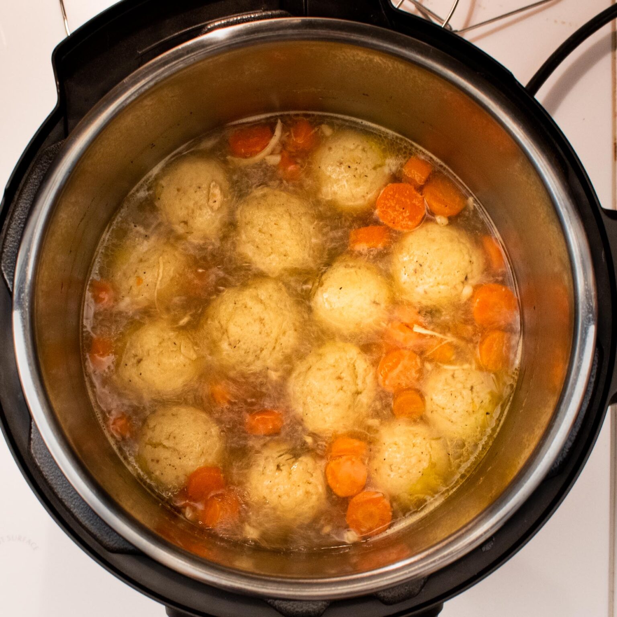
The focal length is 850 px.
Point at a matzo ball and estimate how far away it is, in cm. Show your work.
Position in the image: (254, 326)
Opposite edges: (205, 340), (301, 311)
Apparent span = sqrt((301 - 205)**2 + (340 - 311)**2) = 100 px
True span ~ 4.7 cm
Distance from the camera = focal length * true span / apparent span = 850 * 4.7 / 100 = 40.0 cm
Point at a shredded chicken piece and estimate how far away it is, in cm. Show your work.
Position in the image: (158, 283)
Opposite edges: (156, 309), (161, 257)
Apparent span = sqrt((161 - 156)**2 + (309 - 257)**2) = 52 px
True span ~ 2.5 cm
Distance from the camera = focal length * true span / apparent span = 850 * 2.5 / 52 = 40.9 cm
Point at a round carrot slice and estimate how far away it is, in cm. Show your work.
Position in the image: (400, 207)
Opposite edges: (383, 190), (419, 224)
Apparent span = sqrt((419 - 383)**2 + (224 - 190)**2) = 50 px
True span ~ 2.5 cm
Distance from the camera = focal length * true span / apparent span = 850 * 2.5 / 50 = 42.5 cm
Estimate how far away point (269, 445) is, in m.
0.409
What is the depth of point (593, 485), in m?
0.425
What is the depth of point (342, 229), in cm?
42.3
